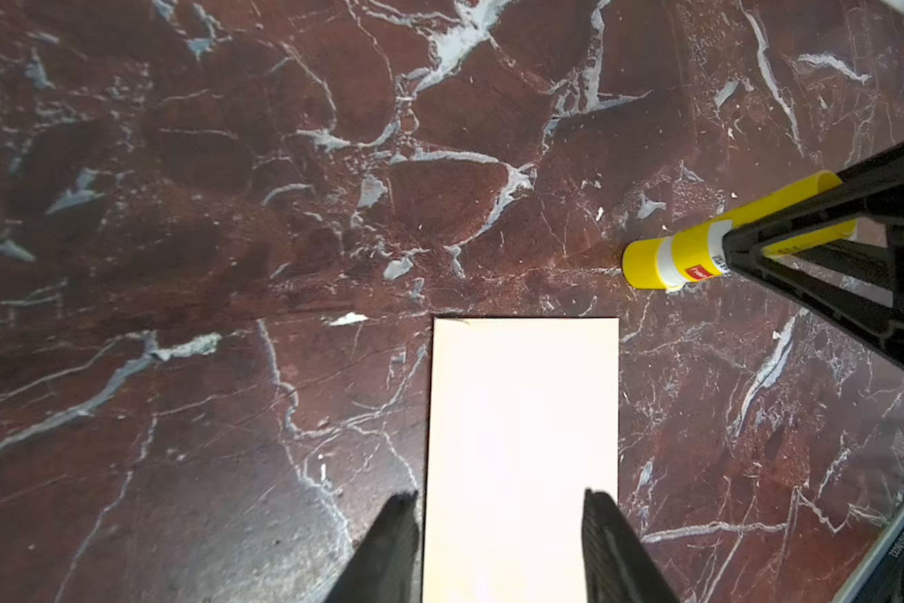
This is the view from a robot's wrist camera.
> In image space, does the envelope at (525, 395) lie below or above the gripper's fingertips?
Above
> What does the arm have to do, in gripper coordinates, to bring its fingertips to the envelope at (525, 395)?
1.4 cm to the right, 7.1 cm down, 10.7 cm forward
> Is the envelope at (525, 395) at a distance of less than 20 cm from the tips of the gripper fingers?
Yes
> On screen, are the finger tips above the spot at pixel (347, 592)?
Yes
